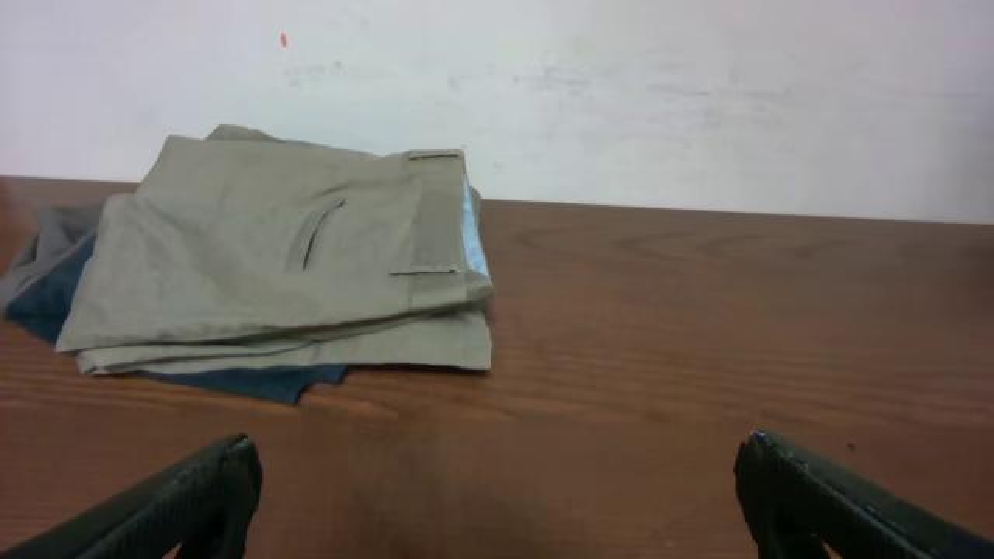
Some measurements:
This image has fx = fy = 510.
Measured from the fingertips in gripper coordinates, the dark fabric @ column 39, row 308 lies 33.4 cm to the left, 10.5 cm down and 24.4 cm forward.
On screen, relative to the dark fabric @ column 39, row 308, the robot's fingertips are lower.
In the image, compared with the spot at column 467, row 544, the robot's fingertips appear higher.
